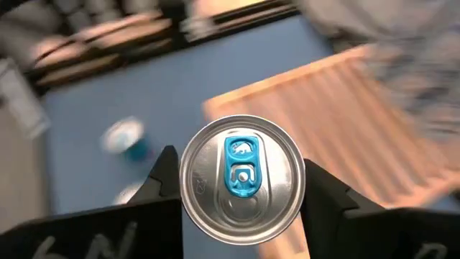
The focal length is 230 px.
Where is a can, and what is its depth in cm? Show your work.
Position in the image: (241, 173)
Opposite edges: (242, 115), (242, 244)
Apparent size = 244 − 115 = 129 px
Real size ≈ 5.1 cm
Depth = focal length × real size ÷ apparent size = 230 × 5.1 ÷ 129 = 9.1 cm
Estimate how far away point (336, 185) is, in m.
0.080
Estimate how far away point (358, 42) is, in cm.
63.3
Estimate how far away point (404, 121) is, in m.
0.337
